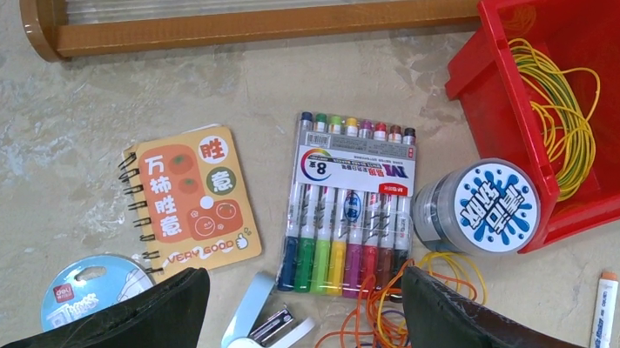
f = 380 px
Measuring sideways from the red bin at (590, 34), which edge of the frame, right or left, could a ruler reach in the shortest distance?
right
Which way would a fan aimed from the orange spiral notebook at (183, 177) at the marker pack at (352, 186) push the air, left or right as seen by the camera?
right
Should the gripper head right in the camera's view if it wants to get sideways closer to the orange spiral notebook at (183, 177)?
no
